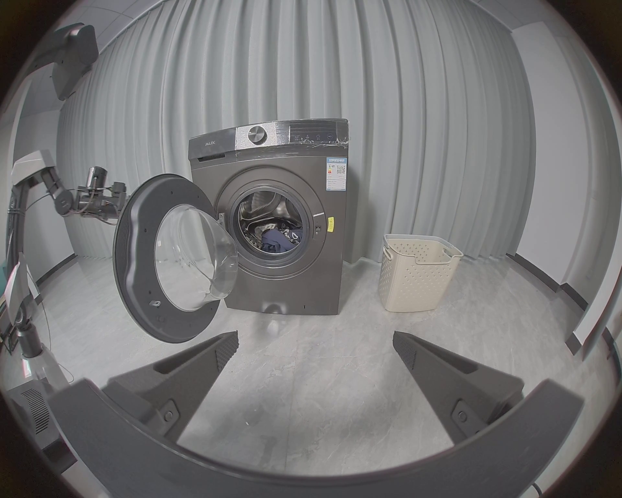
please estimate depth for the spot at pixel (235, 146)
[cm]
49.1 centimetres
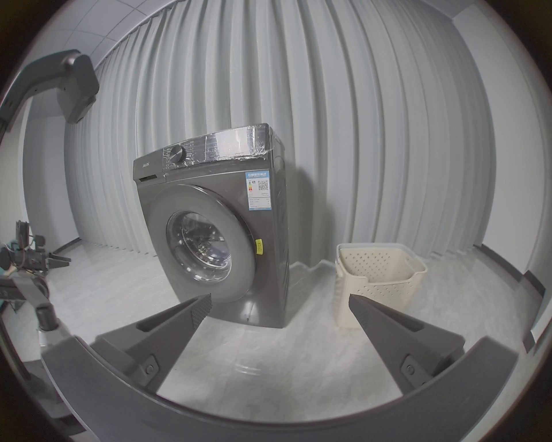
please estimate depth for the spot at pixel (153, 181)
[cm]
45.4 centimetres
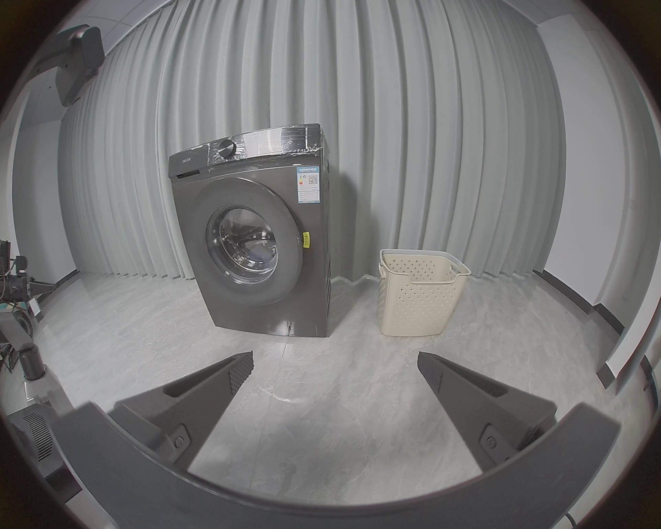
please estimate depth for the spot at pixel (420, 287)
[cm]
65.9 centimetres
